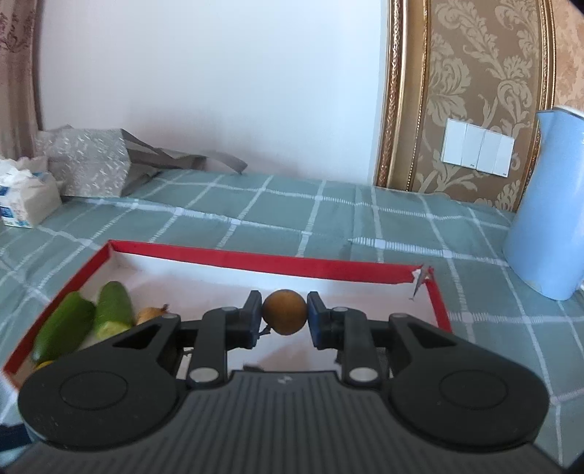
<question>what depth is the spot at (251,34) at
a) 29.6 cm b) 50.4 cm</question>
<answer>b)</answer>
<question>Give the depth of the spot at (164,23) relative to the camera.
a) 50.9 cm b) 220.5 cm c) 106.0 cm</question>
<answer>a)</answer>
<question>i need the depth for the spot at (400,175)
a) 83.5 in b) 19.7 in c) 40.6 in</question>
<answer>b)</answer>
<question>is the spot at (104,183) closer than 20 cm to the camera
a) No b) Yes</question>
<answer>a)</answer>
